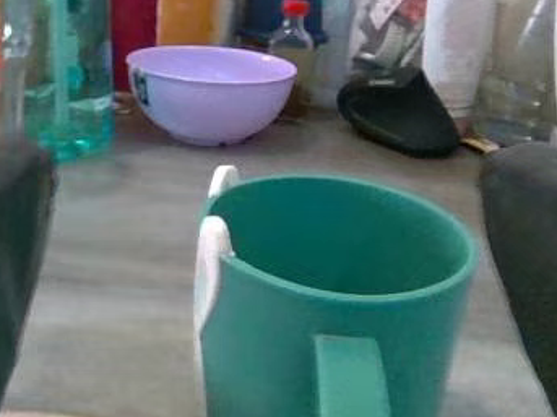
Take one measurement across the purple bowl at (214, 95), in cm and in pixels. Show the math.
Actual span ≈ 12.3 cm
Edge pixels: (135, 95), (288, 95)
Span in pixels = 288 − 135 = 153 px
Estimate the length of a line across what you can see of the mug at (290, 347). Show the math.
Actual span ≈ 7.4 cm
Edge pixels: (196, 324), (444, 386)
Span in pixels = √((444 − 196)² + (386 − 324)²) = 256 px
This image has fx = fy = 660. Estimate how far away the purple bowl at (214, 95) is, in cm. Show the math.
Distance = focal length × actual span ÷ span in pixels = 660 × 12.3 ÷ 153 = 53.1 cm
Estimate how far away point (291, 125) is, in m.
0.610
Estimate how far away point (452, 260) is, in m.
0.199
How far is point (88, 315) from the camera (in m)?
0.298
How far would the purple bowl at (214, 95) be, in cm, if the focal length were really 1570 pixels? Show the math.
Distance = focal length × actual span ÷ span in pixels = 1570 × 12.3 ÷ 153 = 126.2 cm
